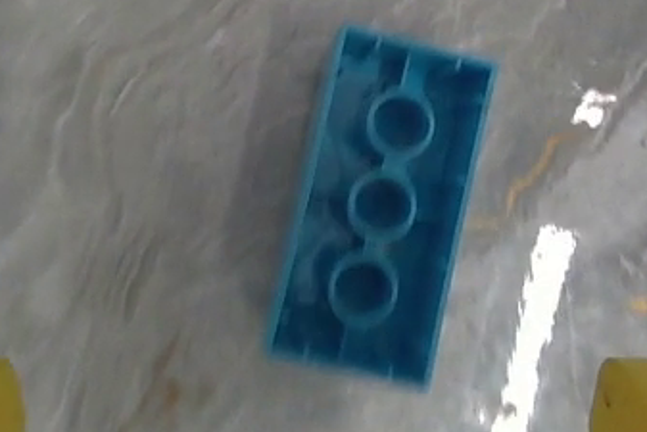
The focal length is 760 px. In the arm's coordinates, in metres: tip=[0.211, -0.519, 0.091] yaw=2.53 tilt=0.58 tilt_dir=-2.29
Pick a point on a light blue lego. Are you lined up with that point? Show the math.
Light blue lego: at (383, 233)
Going straight down, the gripper lands at: (288, 342)
Offset right in the picture ~ 0.018 m
Offset up in the picture ~ 0.020 m
Picture right, in the arm's axes = (cos(yaw), sin(yaw)) = (cos(2.53), sin(2.53)) = (-0.819, 0.574)
Picture up, in the arm's axes = (-sin(yaw), cos(yaw)) = (-0.574, -0.819)
Move = offset right * picture right + offset up * picture up = 0.018 * (-0.819, 0.574) + 0.020 * (-0.574, -0.819) = (-0.026, -0.006) m
New position = tip + move = (0.211, -0.519) + (-0.026, -0.006) = (0.185, -0.525) m
Distance to move = sqrt((-0.026)**2 + (-0.006)**2) = 0.027 m
Lined up (within 0.02 m)? 0.027 >= 0.02, so no
